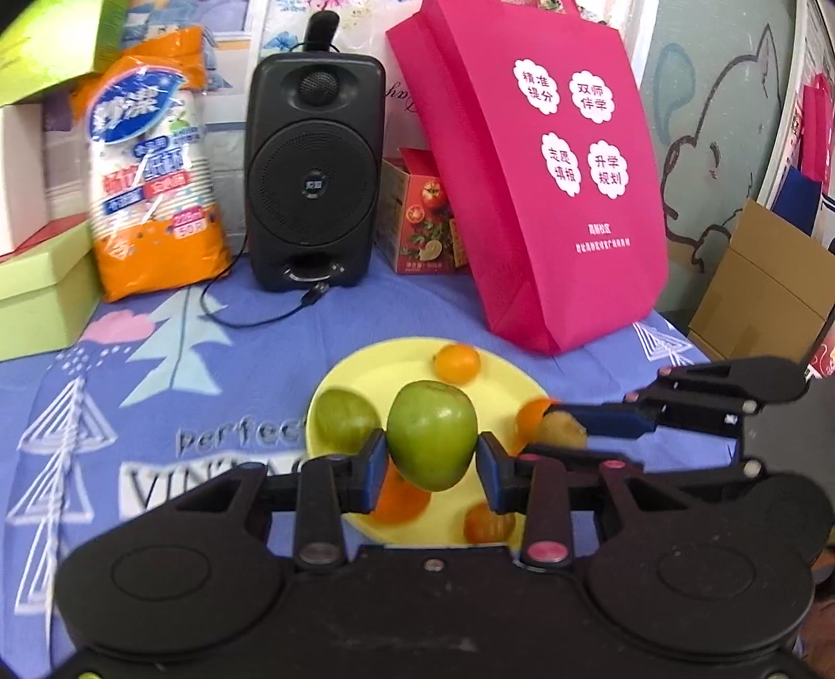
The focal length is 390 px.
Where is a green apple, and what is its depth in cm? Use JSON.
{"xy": [433, 423], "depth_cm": 13.6}
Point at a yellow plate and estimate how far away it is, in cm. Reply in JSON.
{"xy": [378, 371], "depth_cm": 29.9}
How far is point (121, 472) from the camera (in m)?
0.18
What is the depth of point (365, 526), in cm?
19.1
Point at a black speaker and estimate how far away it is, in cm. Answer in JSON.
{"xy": [314, 116], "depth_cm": 27.8}
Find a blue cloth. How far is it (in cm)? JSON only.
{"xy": [160, 397], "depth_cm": 23.3}
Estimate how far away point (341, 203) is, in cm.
33.0
